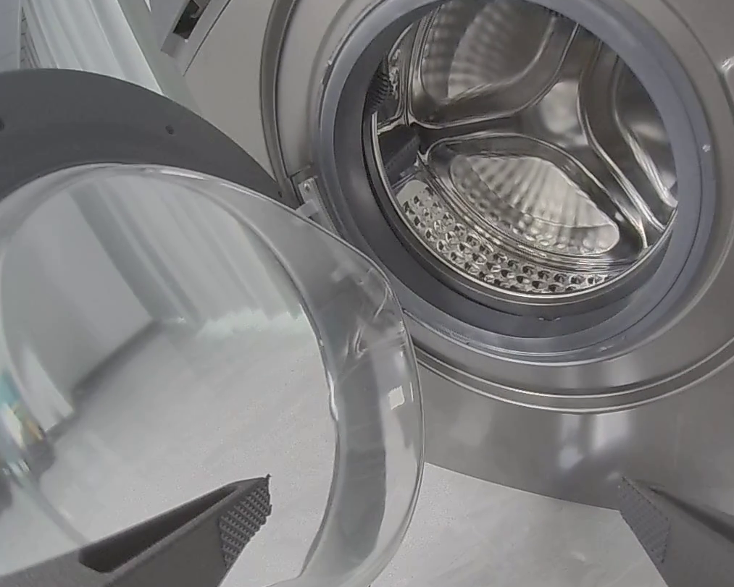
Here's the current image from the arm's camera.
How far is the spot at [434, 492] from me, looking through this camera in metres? About 0.595 meters.
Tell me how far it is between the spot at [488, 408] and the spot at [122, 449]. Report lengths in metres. About 1.627 meters.
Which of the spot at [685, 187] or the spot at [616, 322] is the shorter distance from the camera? The spot at [685, 187].
